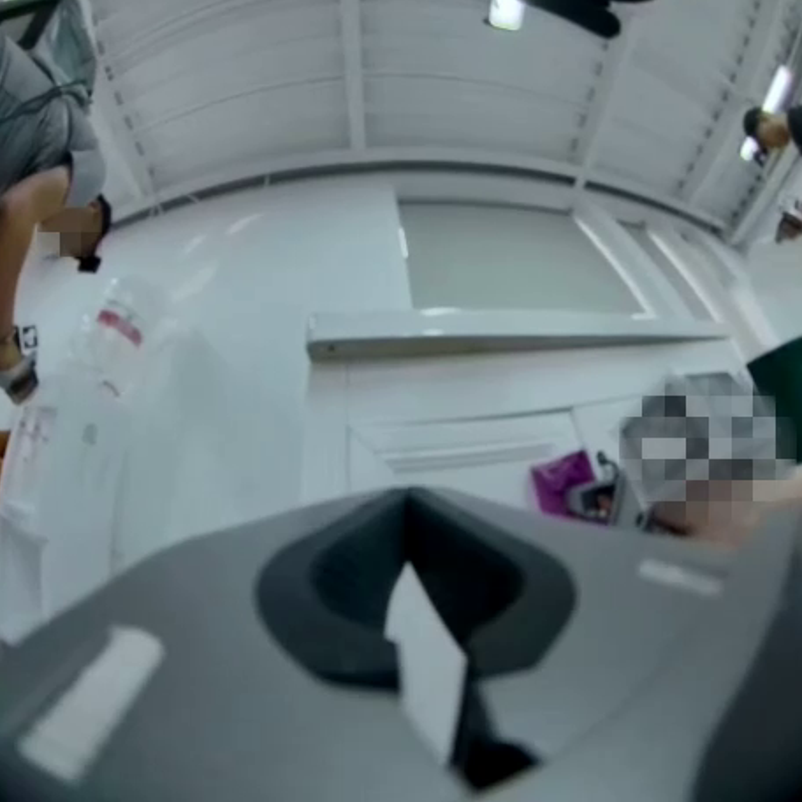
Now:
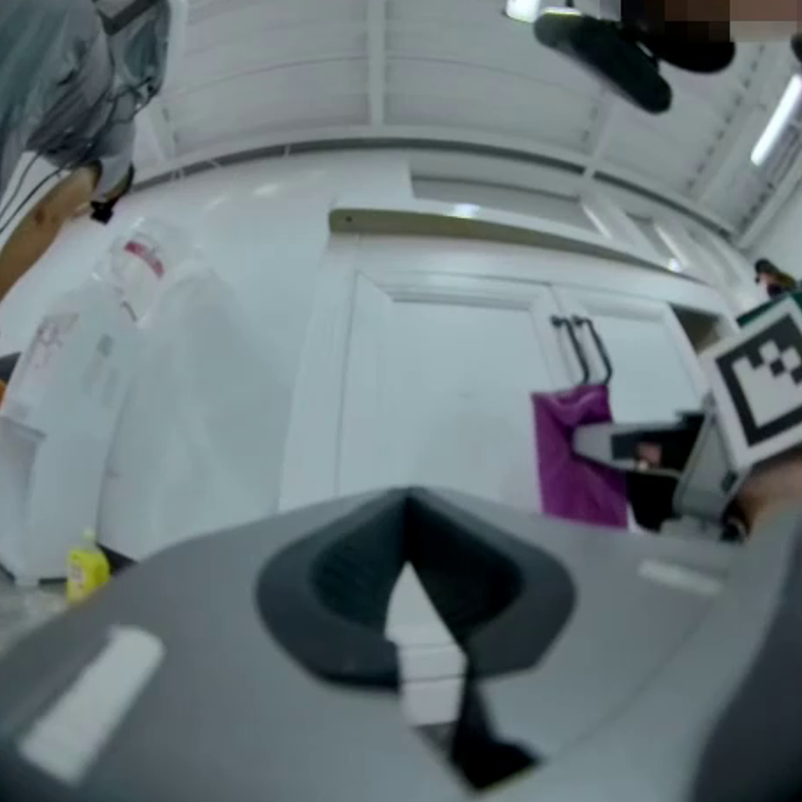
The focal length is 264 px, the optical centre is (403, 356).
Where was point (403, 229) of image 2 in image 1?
[398, 353]
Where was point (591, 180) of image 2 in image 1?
[582, 190]
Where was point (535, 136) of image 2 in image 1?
[523, 149]
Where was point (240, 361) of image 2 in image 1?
[232, 436]
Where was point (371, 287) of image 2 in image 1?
[367, 454]
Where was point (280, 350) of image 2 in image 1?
[273, 423]
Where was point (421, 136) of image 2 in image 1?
[405, 157]
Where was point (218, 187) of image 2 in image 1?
[198, 225]
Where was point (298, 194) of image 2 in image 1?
[280, 232]
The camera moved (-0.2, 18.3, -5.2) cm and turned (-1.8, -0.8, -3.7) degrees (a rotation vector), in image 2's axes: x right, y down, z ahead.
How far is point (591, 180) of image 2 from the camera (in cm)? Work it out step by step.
In image 1: (582, 190)
Lens distortion: too large to triangulate
Depth ~ 186.3 cm
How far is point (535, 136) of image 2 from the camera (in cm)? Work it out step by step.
In image 1: (523, 149)
Lens distortion: too large to triangulate
Depth ~ 176.1 cm
